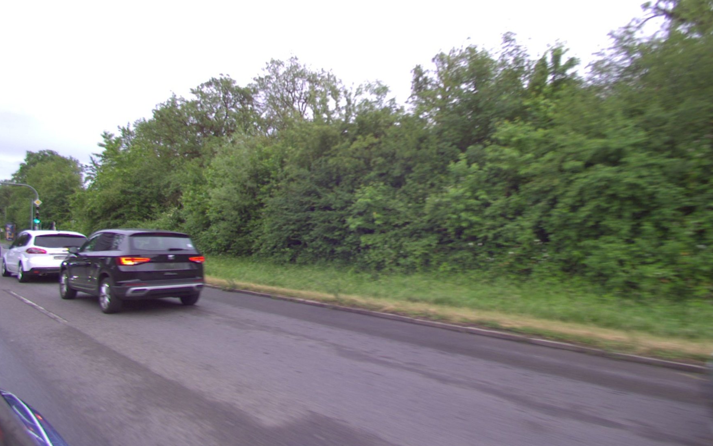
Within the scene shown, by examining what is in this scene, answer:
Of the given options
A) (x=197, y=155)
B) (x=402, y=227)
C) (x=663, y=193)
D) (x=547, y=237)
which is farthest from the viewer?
(x=197, y=155)

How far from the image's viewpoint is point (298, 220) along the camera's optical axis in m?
14.8

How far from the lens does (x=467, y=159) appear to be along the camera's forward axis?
13.7m

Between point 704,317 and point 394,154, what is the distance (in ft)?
30.6

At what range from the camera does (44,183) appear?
3107 inches

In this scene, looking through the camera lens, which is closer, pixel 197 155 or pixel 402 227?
pixel 402 227

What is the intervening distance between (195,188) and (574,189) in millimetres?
20466

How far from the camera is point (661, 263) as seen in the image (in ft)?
27.0

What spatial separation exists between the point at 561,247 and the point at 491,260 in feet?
5.62

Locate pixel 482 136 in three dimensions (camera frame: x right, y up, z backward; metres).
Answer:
(4.12, 2.75, -13.28)

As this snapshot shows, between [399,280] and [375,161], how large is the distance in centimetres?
539

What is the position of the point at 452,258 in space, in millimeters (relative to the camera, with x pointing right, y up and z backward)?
(2702, -975, -11446)

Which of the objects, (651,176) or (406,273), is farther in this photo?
(406,273)

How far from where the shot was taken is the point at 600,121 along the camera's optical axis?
31.4 ft

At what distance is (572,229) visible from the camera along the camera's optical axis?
30.3ft

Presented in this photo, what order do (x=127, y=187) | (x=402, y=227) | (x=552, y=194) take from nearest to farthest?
(x=552, y=194), (x=402, y=227), (x=127, y=187)

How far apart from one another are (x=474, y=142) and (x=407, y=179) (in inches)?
104

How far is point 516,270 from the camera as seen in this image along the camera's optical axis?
10.00 metres

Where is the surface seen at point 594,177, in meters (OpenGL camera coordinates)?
(5.11, 0.95, -8.68)

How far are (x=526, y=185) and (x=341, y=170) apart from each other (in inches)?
235

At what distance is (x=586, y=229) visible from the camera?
9.18 meters

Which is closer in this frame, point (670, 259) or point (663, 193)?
point (670, 259)

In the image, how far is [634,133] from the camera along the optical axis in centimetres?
861
